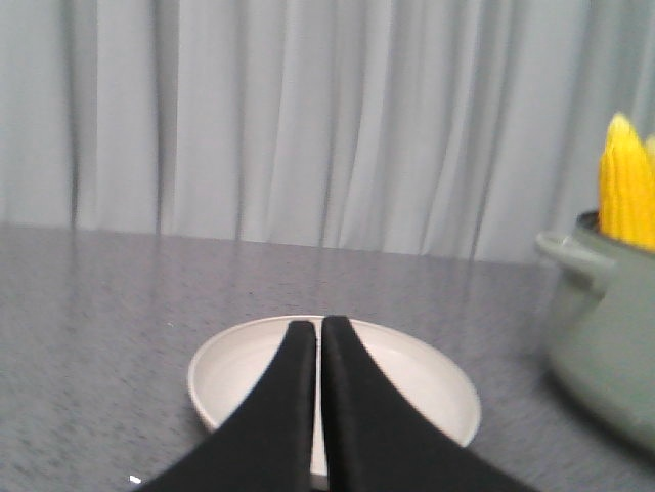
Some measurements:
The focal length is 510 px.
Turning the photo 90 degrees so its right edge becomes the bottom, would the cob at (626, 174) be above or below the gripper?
below
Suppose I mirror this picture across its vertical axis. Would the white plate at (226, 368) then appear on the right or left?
right
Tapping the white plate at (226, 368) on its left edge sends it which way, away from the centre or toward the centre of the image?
toward the centre
